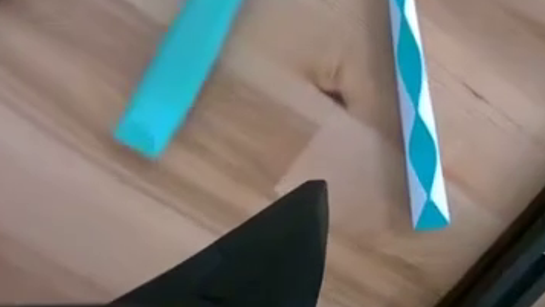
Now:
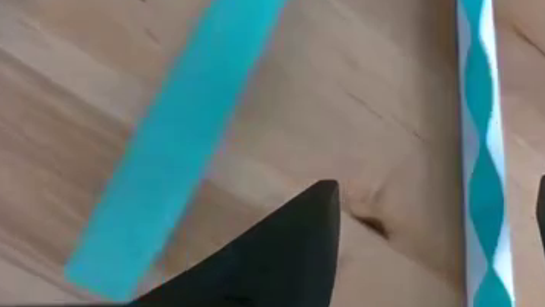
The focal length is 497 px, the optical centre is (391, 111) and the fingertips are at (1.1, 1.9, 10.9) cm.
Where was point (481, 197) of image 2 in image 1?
[406, 61]
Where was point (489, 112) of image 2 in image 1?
out of view
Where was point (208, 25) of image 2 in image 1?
out of view
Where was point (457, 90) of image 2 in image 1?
out of view
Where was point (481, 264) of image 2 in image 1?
[411, 113]
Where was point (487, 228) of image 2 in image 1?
[412, 83]
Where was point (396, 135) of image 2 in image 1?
[347, 22]
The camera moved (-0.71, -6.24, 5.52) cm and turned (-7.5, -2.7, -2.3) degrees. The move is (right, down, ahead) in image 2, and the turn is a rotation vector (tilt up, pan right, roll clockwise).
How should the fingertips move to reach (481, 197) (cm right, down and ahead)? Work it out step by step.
In image 1: (406, 61)
Lens distortion: small
With the camera's turn undone = (406, 61) rotated by (7.5, 2.7, 2.3) degrees = (433, -5)
Shift in y = -5 - 197 = -202 px
Pixels from centre = -5 - 111 = -116 px
Depth = (focal length * move down - pixels from centre * move ahead) / shift = (497 * (-6.24) - (-116) * 5.52) / (-202) = (-3101.28 - (-640.32)) / (-202) = -2460.96 / (-202) = 12.2 cm
Right of the camera = (x - centre x) * depth / focal length = (481 - 391) * 12.2 / 497 = 2.2 cm
Down from the camera = (y - centre y) * depth / focal length = (197 - 111) * 12.2 / 497 = 2.1 cm
Offset = (right, down, depth) - fingertips = (2.2, 2.1, 12.2) - (1.1, 1.9, 10.9) = (1.1, 0.2, 1.3) cm
Between the fingers? maybe
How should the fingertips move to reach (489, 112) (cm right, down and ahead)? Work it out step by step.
In image 1: out of view, so can't triangulate
Depth by eye ≈ 11.3 cm
Right of the camera = (x - centre x) * depth / focal length = (489 - 391) * 11.3 / 497 = 2.2 cm
Down from the camera = (y - centre y) * depth / focal length = (112 - 111) * 11.3 / 497 = 0.0 cm
Offset = (right, down, depth) - fingertips = (2.2, 0.0, 11.3) - (1.1, 1.9, 10.9) = (1.1, -1.9, 0.4) cm
Between the fingers? maybe
